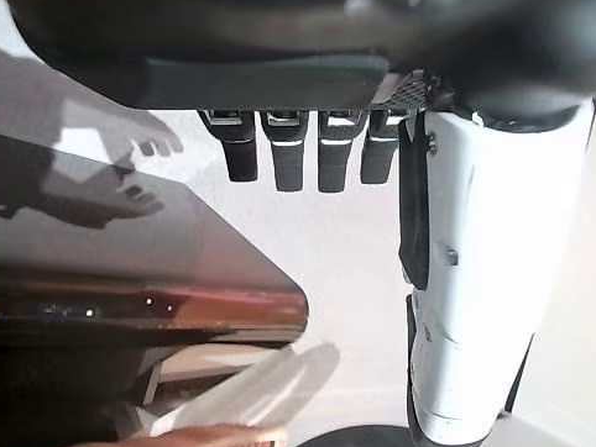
**Question:** Tell me: the spot at [67, 204] or the spot at [583, 257], which is nearer the camera?
**Answer:** The spot at [67, 204].

**Question:** Depth check: which is nearer the camera, the spot at [105, 231] or the spot at [322, 273]?
**Answer:** The spot at [105, 231].

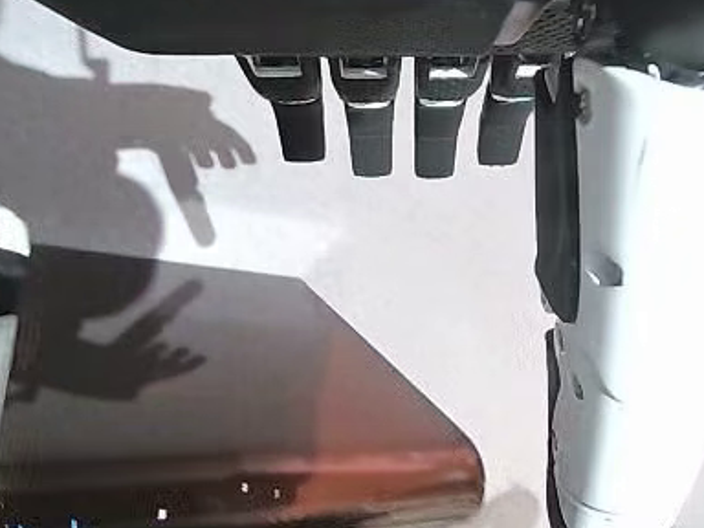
**Question:** Tell me: the spot at [382, 195] or the spot at [98, 323], which is nearer the camera?
**Answer:** The spot at [98, 323].

**Question:** Depth check: which is nearer the camera, the spot at [55, 228] or the spot at [347, 475]?
**Answer:** The spot at [347, 475].

